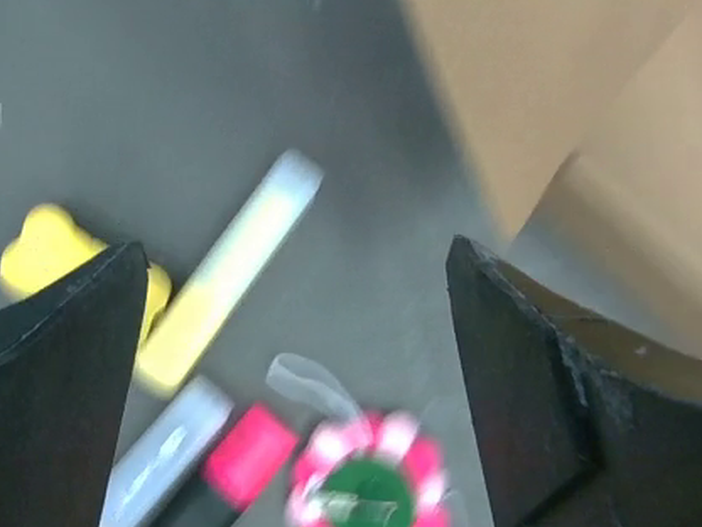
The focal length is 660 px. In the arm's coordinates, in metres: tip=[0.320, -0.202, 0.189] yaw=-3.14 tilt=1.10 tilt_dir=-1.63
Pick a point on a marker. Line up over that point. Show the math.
Marker: pixel (253, 237)
Spot straight below the gripper: (260, 290)
Offset right in the picture ≈ -0.004 m
Offset up in the picture ≈ 0.023 m
Picture right, in the arm's axes = (cos(yaw), sin(yaw)) = (cos(-3.14), sin(-3.14)) = (-1.000, -0.002)
Picture up, in the arm's axes = (-sin(yaw), cos(yaw)) = (0.002, -1.000)
Move = offset right * picture right + offset up * picture up = -0.004 * (-1.000, -0.002) + 0.023 * (0.002, -1.000) = (0.004, -0.023) m
Target = tip + move = (0.320, -0.202) + (0.004, -0.023) = (0.324, -0.225) m
Length of the move = sqrt(0.004^2 + (-0.023)^2) = 0.023 m
Lined up before moving (within 0.02 m)? 0.023 >= 0.02, so no
